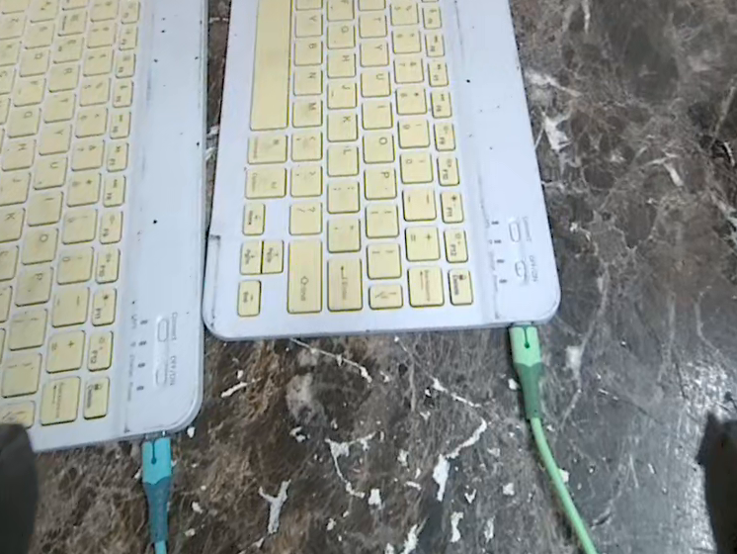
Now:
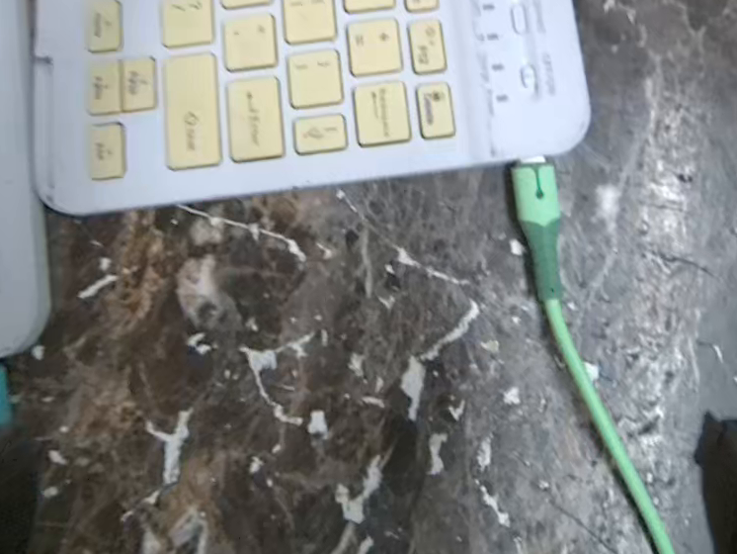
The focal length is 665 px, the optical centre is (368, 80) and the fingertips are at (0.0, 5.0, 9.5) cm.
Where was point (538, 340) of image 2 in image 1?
[527, 450]
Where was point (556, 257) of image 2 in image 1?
[539, 391]
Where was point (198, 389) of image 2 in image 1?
[295, 466]
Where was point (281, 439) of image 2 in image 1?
[349, 507]
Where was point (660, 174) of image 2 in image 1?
[608, 341]
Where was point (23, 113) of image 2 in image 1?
[199, 269]
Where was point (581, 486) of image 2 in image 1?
out of view
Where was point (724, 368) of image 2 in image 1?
[654, 480]
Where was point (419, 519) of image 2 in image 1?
out of view
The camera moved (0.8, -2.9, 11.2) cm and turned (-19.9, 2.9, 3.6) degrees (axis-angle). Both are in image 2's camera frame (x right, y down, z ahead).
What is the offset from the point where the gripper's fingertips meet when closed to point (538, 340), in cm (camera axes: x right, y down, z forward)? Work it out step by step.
In image 1: (527, 450)
Lens distortion: small, but non-square pixels can throw off triangulation
Estimated depth ≈ 16.9 cm
Right of the camera ≈ 4.3 cm
Down from the camera ≈ 6.2 cm
From the fingertips = (right, down, depth) - fingertips = (4.3, 6.2, 16.9) - (0.0, 5.0, 9.5) = (4.3, 1.2, 7.4) cm
Would the fingertips close on that exact spot? no
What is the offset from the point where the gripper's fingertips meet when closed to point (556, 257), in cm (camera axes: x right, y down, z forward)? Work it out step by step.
In image 1: (539, 391)
Lens distortion: small, but non-square pixels can throw off triangulation
Estimated depth ≈ 16.9 cm
Right of the camera ≈ 4.8 cm
Down from the camera ≈ 4.2 cm
From the fingertips = (right, down, depth) - fingertips = (4.8, 4.2, 16.9) - (0.0, 5.0, 9.5) = (4.8, -0.8, 7.4) cm
Would the fingertips close on that exact spot? no
